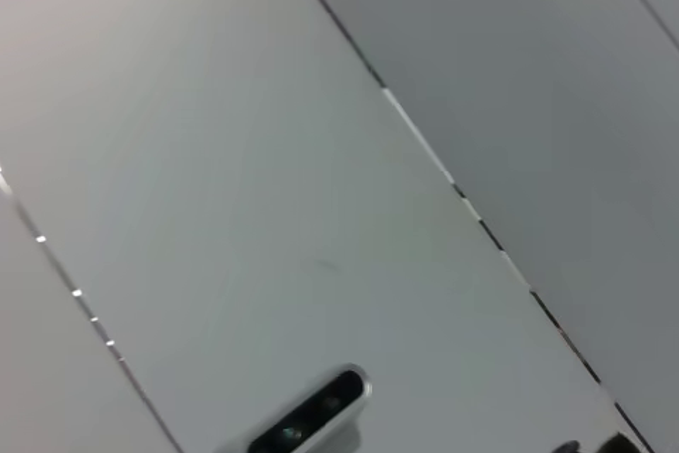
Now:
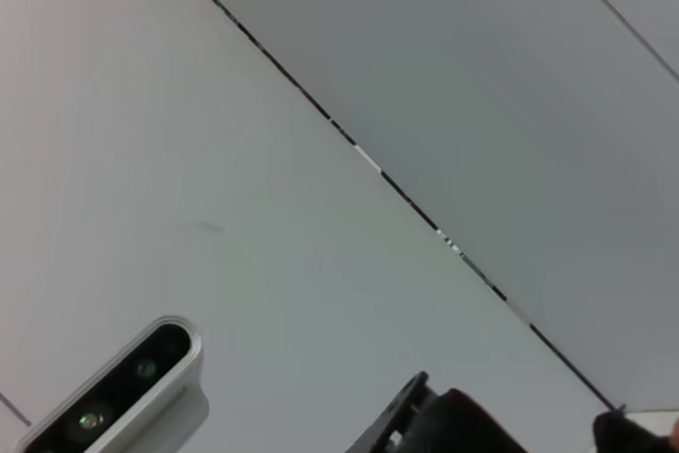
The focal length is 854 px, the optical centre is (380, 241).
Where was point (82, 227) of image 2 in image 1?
[232, 295]
